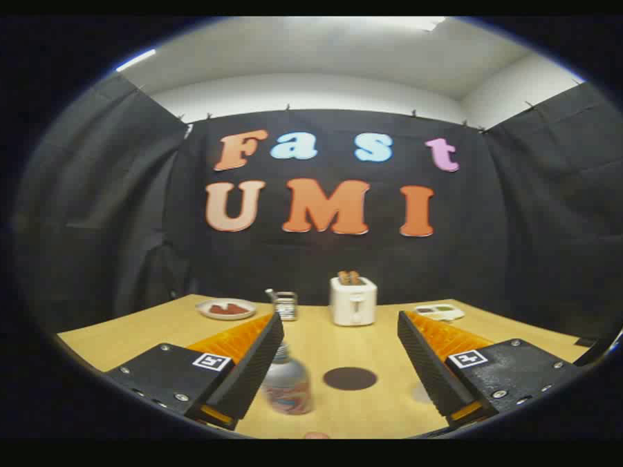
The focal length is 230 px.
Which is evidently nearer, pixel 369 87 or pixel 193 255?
pixel 193 255

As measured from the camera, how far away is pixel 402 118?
869 mm

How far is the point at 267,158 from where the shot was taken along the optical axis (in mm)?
901

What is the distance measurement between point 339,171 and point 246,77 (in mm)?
1281

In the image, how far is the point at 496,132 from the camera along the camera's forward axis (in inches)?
29.24

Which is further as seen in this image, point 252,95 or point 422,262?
point 252,95

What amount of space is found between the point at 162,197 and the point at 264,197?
20.78 inches

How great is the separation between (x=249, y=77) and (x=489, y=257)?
1.97 m

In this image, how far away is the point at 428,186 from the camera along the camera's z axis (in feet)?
2.69

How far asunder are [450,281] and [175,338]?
986mm

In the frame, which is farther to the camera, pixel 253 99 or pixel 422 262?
pixel 253 99

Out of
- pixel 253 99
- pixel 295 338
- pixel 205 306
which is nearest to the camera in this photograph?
pixel 295 338

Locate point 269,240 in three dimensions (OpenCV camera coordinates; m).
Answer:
(-0.164, 0.029, 0.865)

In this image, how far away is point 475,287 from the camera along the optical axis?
76.0 cm

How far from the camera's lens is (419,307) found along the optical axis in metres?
0.72

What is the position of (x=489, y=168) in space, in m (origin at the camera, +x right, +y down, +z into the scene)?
(0.834, -0.368, 0.792)

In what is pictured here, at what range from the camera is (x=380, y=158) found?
851mm

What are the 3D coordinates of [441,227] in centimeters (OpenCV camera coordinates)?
(51.6, -2.9, 79.9)

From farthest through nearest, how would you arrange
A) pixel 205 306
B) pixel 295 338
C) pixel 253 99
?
pixel 253 99 → pixel 205 306 → pixel 295 338

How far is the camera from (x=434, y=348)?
0.08 m

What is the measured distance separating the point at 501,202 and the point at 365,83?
1.28 metres

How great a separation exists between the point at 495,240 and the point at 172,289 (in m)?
1.49

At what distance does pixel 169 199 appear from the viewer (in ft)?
3.02
